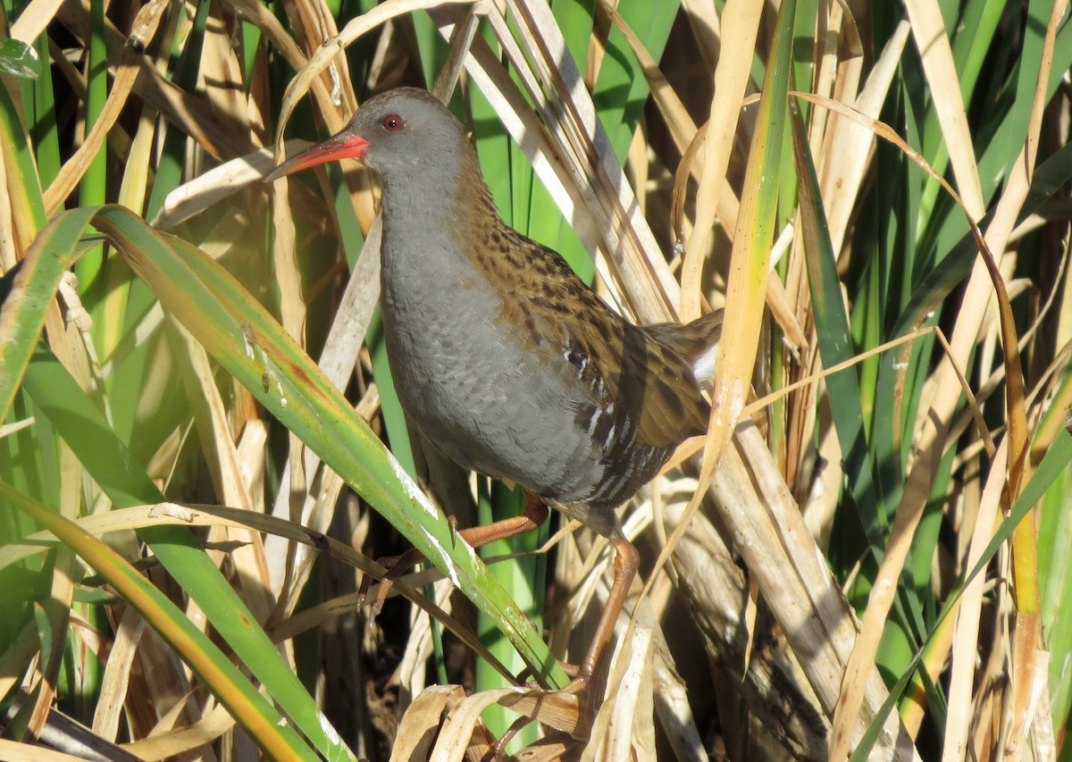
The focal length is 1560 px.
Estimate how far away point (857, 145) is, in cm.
54.3
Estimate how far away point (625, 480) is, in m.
0.545
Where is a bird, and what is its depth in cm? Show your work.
Pixel: (514, 339)
Edges: (359, 108), (638, 563)
Size in pixels = √((638 − 359)² + (563 − 108)²) = 534 px
Physical size ≈ 17.5 cm
Depth = focal length × physical size ÷ size in pixels = 1560 × 17.5 ÷ 534 = 51.1 cm
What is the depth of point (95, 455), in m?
0.394
